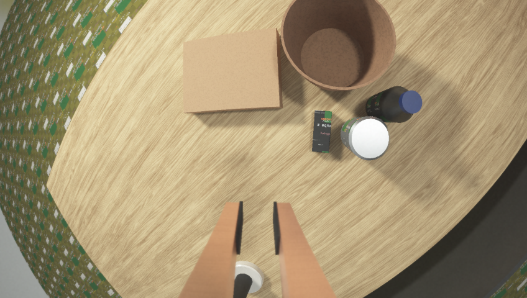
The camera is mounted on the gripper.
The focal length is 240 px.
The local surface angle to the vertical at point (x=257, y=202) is 90°.
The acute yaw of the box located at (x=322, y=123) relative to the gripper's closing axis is 88°.
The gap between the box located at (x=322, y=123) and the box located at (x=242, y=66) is 6.3 cm.
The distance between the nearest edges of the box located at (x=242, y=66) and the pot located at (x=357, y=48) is 3.2 cm.
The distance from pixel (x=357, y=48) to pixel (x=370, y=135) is 20.6 cm.
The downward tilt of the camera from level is 76°.
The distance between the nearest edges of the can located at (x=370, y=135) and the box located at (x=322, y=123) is 2.1 cm.
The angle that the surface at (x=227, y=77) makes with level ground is 0°.
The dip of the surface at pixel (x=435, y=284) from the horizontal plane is 90°.
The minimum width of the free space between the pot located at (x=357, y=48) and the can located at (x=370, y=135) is 4.3 cm.
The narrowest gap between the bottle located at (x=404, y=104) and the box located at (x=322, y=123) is 6.9 cm.
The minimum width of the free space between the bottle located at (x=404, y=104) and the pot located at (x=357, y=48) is 2.5 cm.
